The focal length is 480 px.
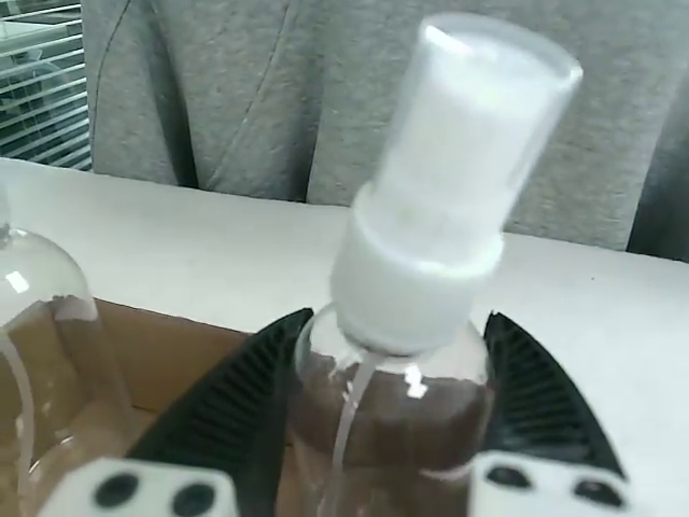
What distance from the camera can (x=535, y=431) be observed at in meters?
0.084

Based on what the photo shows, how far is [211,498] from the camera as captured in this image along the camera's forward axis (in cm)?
7.2

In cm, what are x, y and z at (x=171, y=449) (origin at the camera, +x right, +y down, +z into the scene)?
(-3.1, 3.2, 8.3)

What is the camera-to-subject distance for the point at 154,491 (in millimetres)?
71

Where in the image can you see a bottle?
(394, 415)

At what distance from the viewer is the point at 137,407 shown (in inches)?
8.73

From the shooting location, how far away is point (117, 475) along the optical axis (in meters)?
0.073

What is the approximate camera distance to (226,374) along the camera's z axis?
0.343 feet

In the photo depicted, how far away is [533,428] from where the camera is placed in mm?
85

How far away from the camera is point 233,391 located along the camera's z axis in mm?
100
